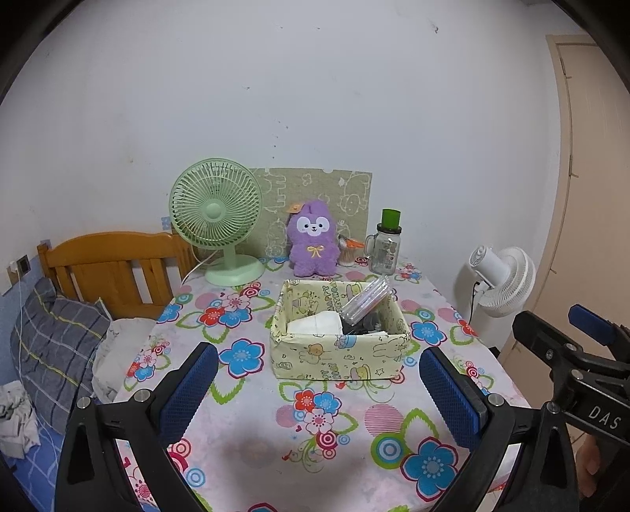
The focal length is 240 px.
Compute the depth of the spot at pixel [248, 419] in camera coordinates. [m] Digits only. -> 0.283
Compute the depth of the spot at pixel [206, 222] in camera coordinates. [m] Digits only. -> 0.475
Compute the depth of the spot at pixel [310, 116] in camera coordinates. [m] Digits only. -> 0.594
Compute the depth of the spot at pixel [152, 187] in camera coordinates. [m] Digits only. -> 0.613
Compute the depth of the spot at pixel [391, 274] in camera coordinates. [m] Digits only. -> 0.691
